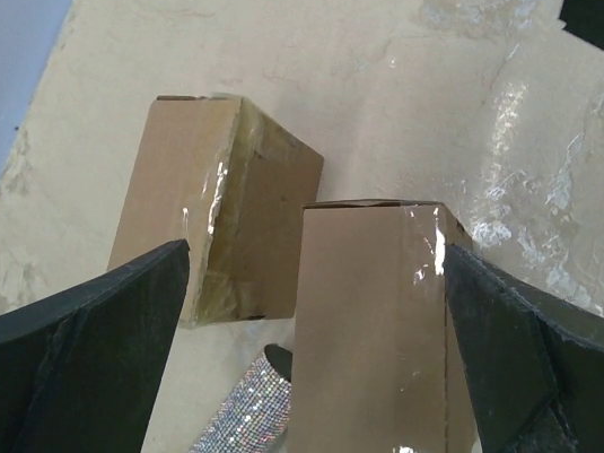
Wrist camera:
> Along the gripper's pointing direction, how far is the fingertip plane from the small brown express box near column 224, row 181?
0.062 m
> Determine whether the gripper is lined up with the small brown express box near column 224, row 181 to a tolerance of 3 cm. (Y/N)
N
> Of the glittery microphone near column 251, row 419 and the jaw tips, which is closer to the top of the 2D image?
the jaw tips
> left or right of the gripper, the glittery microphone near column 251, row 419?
left
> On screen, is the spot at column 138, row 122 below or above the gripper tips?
above
